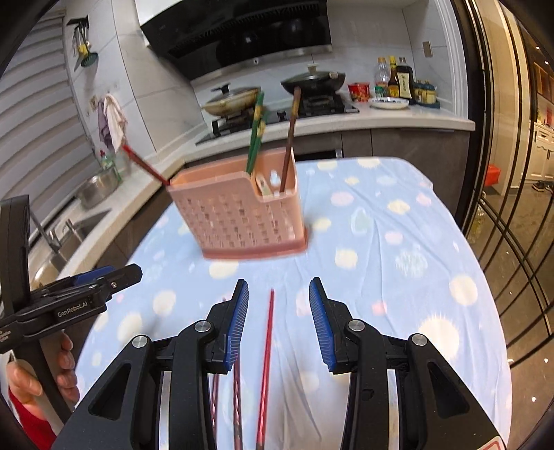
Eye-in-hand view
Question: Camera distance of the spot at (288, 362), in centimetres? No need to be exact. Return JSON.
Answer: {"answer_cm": 21}

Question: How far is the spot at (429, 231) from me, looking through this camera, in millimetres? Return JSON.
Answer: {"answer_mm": 294}

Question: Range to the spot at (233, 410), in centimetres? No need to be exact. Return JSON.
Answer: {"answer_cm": 17}

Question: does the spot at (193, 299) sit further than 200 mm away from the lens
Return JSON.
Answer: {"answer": true}

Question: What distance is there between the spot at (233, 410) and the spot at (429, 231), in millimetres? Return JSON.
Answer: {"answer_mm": 377}

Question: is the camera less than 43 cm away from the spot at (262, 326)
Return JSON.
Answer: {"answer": true}

